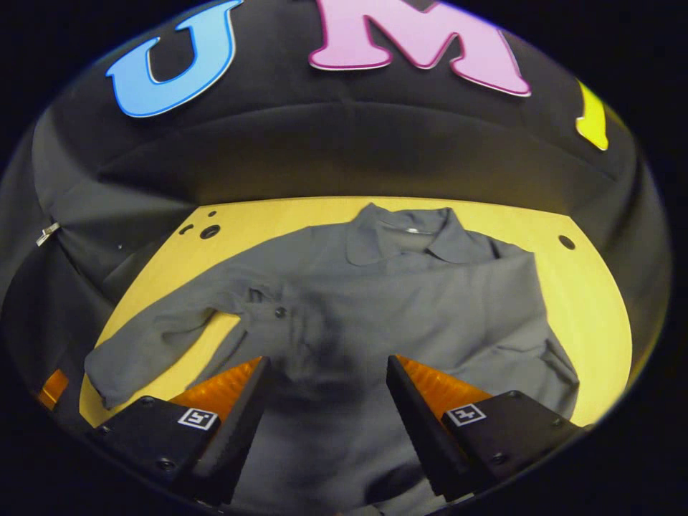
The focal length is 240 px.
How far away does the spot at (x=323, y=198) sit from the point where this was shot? Around 52.2 centimeters.
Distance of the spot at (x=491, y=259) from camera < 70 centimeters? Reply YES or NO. YES
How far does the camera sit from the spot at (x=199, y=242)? 44.5 centimeters, roughly.
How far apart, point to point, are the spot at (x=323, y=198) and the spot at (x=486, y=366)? About 49.0 centimeters.
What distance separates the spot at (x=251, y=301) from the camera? The spot at (x=251, y=301) sits about 25.6 centimeters away.
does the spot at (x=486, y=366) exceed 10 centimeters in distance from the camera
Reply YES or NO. YES
